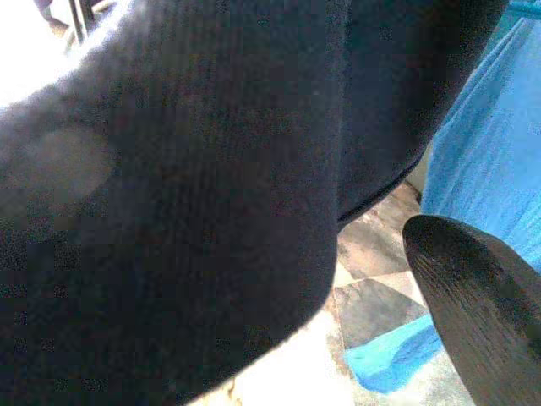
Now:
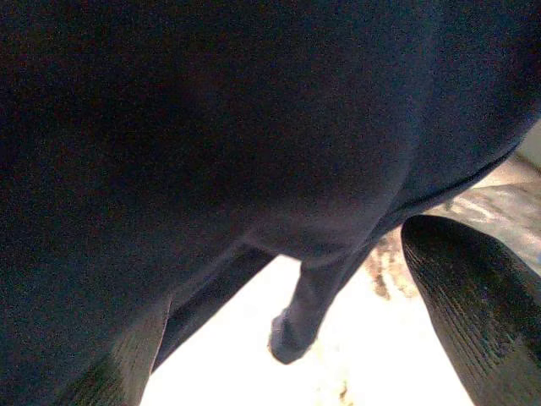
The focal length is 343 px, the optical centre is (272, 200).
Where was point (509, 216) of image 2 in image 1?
[381, 215]
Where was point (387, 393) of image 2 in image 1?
[272, 383]
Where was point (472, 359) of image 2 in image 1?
on the gripper
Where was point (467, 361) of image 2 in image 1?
on the gripper
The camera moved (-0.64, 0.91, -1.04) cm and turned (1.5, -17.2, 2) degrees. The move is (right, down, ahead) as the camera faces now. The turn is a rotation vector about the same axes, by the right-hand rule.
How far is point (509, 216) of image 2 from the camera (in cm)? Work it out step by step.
Same point in image 1: (381, 215)
Lens distortion: small
With the camera's turn undone = (381, 215) rotated by (-1.5, 17.2, -2) degrees = (512, 221)
Parallax in y = 221 - 216 = 5 px, too small to triangulate
Estimated depth ≈ 88.6 cm
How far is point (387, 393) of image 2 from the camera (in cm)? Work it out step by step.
Same point in image 1: (272, 383)
Lens distortion: small
With the camera's turn undone = (272, 383) rotated by (-1.5, 17.2, -2) degrees = (386, 402)
Parallax in y = 402 - 393 = 9 px, too small to triangulate
Estimated depth ≈ 63.0 cm
